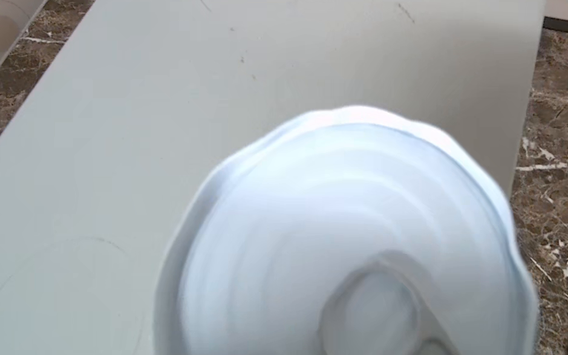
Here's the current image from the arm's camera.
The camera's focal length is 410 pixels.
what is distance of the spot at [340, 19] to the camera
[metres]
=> 0.177 m.
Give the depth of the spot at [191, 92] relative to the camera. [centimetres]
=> 18.7 cm.
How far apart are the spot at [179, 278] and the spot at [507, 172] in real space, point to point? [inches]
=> 4.4 in.
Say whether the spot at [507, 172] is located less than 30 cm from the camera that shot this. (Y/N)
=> Y.
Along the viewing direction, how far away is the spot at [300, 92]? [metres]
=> 0.171 m.
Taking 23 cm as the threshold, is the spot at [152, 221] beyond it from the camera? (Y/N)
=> N.
